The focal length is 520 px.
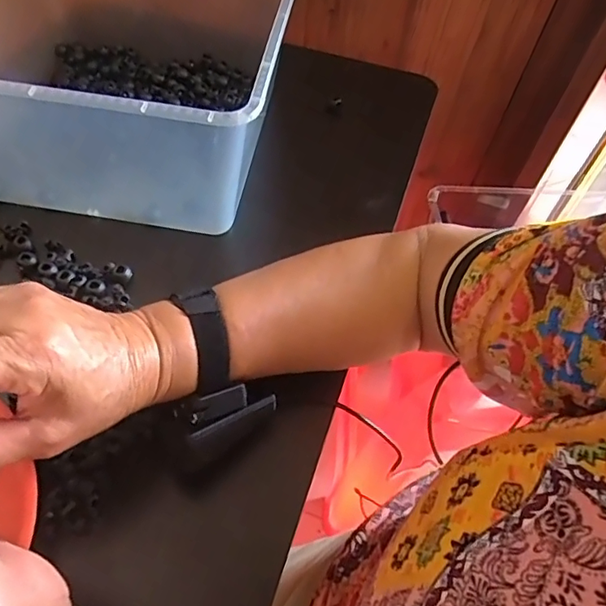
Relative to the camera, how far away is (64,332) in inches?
9.37

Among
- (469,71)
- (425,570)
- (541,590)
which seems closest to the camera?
(541,590)

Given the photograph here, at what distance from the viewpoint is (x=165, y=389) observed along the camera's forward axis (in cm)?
29.3

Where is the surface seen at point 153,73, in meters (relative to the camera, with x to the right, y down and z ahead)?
(-0.161, -0.247, 0.528)

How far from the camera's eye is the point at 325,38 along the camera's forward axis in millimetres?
675

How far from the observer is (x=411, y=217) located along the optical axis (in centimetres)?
96.0

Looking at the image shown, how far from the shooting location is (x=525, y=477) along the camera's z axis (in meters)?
0.25

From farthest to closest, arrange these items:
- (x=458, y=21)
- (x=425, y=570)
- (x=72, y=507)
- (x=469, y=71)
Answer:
(x=469, y=71), (x=458, y=21), (x=72, y=507), (x=425, y=570)

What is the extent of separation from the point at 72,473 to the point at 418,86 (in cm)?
53.0

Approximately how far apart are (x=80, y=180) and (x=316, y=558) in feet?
1.30

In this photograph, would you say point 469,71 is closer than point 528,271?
No

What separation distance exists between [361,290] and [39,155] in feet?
0.88

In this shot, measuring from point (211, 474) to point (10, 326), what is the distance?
0.18m

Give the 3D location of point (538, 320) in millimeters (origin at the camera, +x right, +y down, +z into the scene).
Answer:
(119, 8, 272)

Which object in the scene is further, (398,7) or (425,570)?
(398,7)

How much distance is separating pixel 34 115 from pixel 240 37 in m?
0.36

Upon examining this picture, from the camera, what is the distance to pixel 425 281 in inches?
13.49

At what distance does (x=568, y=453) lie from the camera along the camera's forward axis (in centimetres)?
22.9

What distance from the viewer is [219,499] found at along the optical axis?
0.35 meters

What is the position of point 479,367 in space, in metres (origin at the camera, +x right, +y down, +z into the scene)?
(0.103, 0.036, 0.315)

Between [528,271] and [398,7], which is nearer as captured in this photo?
[528,271]

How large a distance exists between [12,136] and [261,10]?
0.34m

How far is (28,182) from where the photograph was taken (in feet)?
1.37
